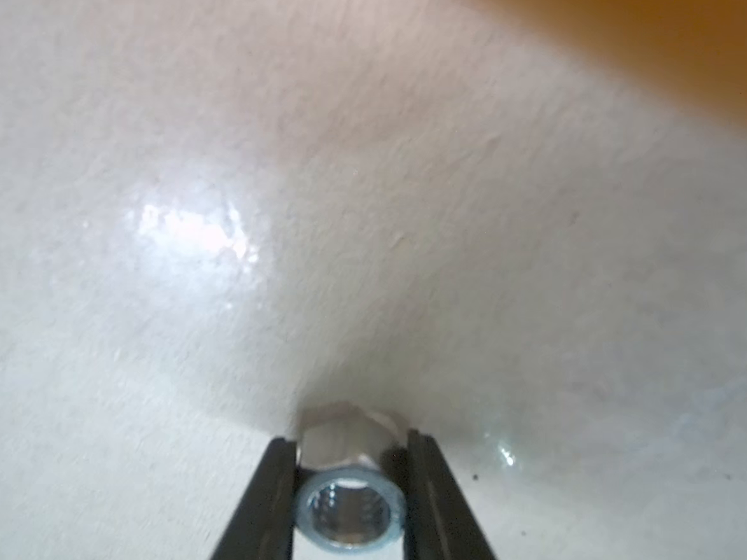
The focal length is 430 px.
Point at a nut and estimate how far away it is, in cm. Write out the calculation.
Location: (352, 448)
Edges: (303, 478), (397, 478)
Span in the image = 397 - 303 = 94 px
Real span ≈ 1.8 cm
Depth = focal length · real span / span in the image = 430 · 1.8 / 94 = 8.2 cm
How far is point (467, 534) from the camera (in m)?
0.07
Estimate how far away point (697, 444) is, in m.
0.10
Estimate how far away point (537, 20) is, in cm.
7.2
